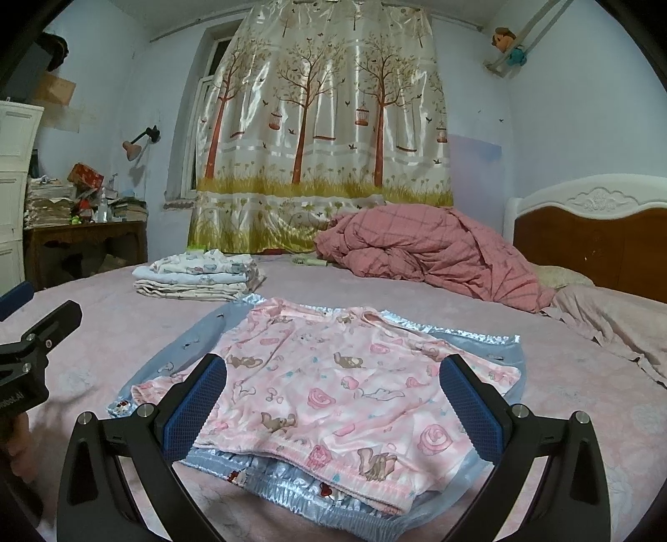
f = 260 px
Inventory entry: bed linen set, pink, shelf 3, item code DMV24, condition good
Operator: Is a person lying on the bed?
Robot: No, nobody is lying on the bed.
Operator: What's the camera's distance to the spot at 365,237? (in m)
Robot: Around 1.007 m.
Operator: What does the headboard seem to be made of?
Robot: Wood, partly painted white
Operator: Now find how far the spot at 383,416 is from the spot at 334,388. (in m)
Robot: roughly 0.075 m
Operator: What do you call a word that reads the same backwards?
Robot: A palindrome
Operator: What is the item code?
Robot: DMV24
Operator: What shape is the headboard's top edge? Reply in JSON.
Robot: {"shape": "arched"}
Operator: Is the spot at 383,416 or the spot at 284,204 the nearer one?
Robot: The spot at 383,416 is closer.
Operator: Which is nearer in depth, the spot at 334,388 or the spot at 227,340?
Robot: Closer: the spot at 334,388
